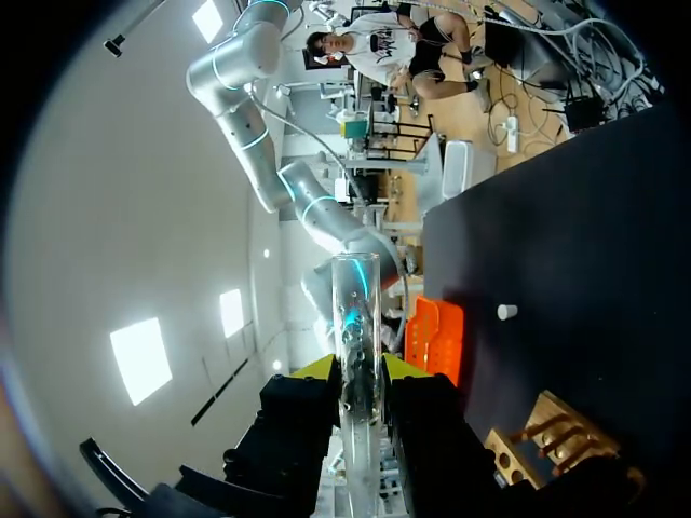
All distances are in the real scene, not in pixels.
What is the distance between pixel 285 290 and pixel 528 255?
17.816 ft

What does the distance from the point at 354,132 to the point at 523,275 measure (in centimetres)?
256.3

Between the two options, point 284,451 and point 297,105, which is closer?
point 284,451

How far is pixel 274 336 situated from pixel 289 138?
4.993 meters

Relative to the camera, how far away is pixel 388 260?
393 mm

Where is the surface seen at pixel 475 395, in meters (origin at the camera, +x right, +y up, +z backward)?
(0.233, -0.247, -0.359)

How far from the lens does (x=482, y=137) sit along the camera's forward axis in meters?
1.308

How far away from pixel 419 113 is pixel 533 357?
3.199 metres

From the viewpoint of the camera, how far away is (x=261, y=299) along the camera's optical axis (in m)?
3.976

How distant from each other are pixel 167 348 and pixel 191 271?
0.887m

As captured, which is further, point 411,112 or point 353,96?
point 353,96

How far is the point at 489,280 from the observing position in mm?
351

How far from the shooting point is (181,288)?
1816 millimetres

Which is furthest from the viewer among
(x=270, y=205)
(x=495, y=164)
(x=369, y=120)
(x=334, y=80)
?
(x=334, y=80)

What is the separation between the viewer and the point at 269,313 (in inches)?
172.25

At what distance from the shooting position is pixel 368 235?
0.411m

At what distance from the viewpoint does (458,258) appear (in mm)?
466

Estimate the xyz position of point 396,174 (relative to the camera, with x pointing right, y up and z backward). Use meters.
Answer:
(0.728, 1.759, -3.907)

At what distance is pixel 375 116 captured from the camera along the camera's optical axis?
339.2 centimetres

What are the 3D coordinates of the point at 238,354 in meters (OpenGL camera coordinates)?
(-1.775, -1.260, -2.933)

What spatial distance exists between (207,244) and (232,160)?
1.424 m

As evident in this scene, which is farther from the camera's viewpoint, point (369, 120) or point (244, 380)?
point (244, 380)

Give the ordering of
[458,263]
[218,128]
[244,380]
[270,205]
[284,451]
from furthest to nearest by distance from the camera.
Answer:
[244,380] → [218,128] → [270,205] → [458,263] → [284,451]
